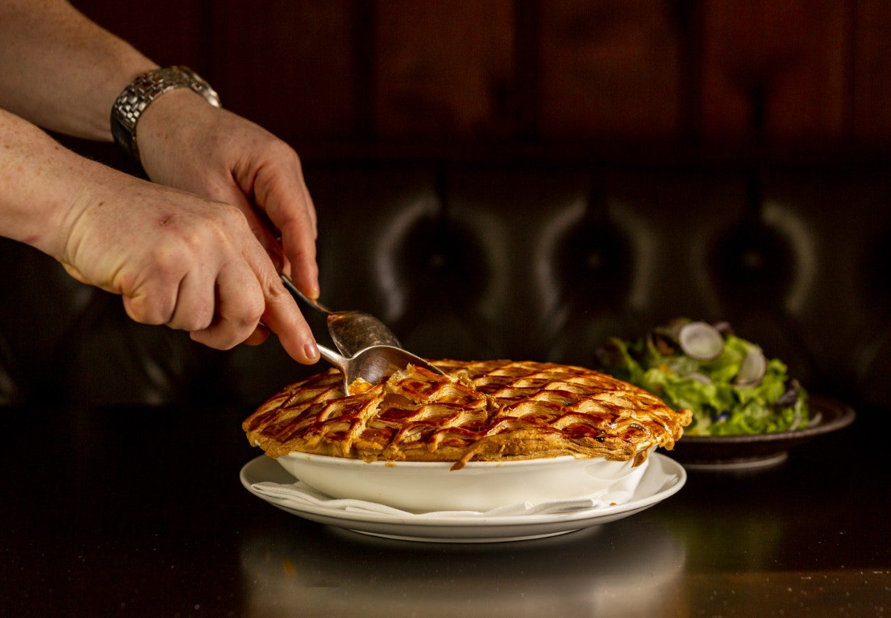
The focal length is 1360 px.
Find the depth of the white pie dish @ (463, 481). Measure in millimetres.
795 mm
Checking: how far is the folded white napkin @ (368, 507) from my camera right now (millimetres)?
802 mm
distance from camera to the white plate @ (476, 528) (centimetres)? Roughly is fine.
78 cm
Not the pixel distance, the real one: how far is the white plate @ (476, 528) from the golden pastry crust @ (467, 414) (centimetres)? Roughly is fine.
8 cm
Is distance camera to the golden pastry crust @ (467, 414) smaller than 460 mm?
no
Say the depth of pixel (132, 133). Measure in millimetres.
1151 mm
